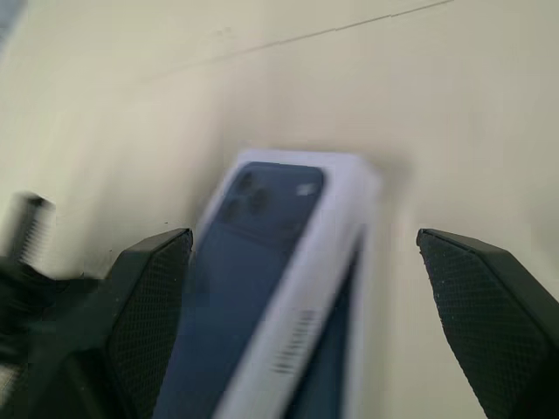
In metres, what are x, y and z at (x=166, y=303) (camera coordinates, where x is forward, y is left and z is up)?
(0.078, 0.025, -0.021)

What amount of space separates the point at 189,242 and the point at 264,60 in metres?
0.210

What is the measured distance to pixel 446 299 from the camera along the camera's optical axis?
0.086 metres

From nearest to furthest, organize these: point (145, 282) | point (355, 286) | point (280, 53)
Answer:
point (145, 282) → point (355, 286) → point (280, 53)

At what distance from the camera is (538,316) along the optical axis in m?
0.059

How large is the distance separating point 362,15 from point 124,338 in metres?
0.249

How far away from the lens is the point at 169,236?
0.291 ft

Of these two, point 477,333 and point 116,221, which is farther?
point 116,221

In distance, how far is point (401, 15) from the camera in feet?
0.710

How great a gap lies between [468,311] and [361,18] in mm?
219

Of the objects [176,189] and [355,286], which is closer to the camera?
[355,286]

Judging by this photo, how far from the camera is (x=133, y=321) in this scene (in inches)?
2.44

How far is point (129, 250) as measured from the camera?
0.254ft

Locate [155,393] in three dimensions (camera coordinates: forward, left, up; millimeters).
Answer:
(71, 25, -39)

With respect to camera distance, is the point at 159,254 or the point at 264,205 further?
the point at 264,205

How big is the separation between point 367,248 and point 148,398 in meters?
0.121

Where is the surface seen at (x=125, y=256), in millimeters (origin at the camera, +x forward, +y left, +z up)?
(74, 32, -10)

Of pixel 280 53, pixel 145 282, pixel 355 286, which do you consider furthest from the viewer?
pixel 280 53

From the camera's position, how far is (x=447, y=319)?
85mm

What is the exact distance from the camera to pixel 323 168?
16.5 centimetres

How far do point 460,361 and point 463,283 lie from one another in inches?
0.72

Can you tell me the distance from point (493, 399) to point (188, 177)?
0.236 metres

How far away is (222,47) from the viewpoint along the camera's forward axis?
0.306 m
